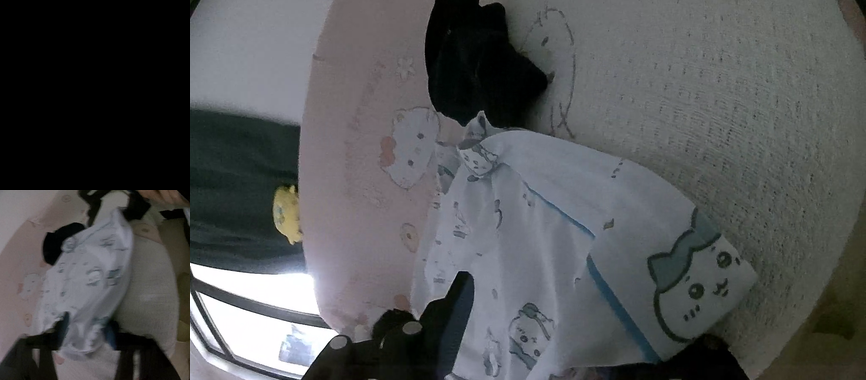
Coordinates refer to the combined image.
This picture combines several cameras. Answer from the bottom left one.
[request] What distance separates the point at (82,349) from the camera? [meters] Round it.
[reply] The depth is 0.10 meters.
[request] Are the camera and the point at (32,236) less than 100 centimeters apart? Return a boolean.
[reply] True
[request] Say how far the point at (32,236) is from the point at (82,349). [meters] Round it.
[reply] roughly 0.75 meters
